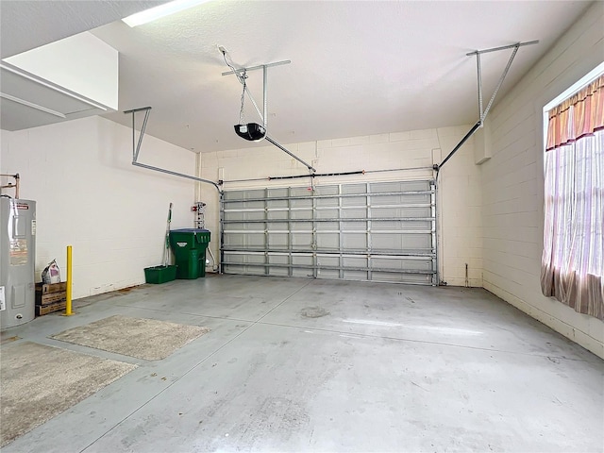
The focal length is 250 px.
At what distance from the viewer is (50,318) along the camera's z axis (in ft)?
10.8

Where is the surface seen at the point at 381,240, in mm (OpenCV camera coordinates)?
(1728, 297, 5520)

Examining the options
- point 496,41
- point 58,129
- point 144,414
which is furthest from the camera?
point 58,129

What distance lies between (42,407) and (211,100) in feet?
12.8

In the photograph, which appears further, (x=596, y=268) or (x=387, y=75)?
(x=387, y=75)

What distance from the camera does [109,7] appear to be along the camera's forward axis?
4.95 feet

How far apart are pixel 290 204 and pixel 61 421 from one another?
506 cm

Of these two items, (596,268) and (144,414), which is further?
(596,268)

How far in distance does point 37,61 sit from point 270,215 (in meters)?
4.54

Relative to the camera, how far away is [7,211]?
9.74ft

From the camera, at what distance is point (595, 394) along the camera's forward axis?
1742mm

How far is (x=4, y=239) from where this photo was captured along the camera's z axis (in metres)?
2.95

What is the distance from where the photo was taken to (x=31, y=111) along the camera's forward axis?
2795 mm

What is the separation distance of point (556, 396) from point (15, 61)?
4.74 m

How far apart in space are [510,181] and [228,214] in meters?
5.77

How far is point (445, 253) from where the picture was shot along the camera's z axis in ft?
16.9

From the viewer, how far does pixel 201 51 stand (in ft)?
9.19

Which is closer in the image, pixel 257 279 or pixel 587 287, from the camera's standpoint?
pixel 587 287

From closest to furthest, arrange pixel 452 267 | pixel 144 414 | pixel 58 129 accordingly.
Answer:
pixel 144 414 < pixel 58 129 < pixel 452 267

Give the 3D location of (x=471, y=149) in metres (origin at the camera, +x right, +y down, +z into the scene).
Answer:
(3.32, -1.51, 5.00)

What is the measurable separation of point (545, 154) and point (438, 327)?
2.37 metres

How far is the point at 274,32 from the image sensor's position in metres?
2.53

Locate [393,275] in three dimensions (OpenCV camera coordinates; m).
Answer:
(1.94, 1.04, 5.43)
